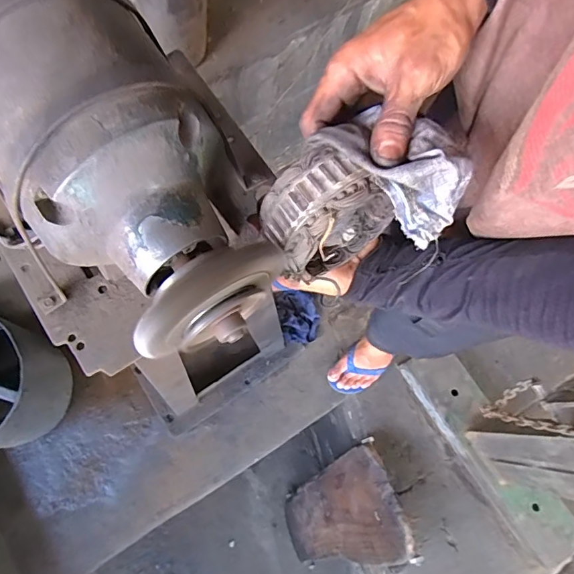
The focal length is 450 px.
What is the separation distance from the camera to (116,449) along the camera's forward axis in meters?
1.147

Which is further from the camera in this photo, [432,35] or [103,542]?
[103,542]

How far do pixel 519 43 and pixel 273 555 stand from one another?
2.011 m

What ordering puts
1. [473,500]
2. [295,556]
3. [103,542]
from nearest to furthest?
[103,542]
[473,500]
[295,556]

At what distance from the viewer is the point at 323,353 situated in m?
1.261

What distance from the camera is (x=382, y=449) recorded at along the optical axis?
1226mm

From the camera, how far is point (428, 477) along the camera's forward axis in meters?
1.208

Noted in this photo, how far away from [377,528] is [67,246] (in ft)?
3.752

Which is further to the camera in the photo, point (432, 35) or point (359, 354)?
point (359, 354)

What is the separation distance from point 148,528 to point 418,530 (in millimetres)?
698

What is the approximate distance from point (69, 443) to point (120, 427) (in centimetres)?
14.4

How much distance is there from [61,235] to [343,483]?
122.5 centimetres

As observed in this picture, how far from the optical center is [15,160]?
0.279 metres

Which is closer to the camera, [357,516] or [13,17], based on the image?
[13,17]

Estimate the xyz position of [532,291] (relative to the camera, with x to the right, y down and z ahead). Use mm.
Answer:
(176, 6, 354)

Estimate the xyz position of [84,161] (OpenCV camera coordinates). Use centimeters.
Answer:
(-12.6, -7.6, 26.8)

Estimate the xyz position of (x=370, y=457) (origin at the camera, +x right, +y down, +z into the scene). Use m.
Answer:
(0.203, 0.439, 1.150)

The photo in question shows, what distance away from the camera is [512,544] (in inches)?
46.44

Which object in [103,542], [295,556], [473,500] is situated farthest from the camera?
[295,556]

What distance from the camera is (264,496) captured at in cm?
192.0

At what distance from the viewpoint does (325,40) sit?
963mm

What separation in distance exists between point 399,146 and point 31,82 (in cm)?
24.1

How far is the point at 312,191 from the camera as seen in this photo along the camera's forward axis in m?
0.313
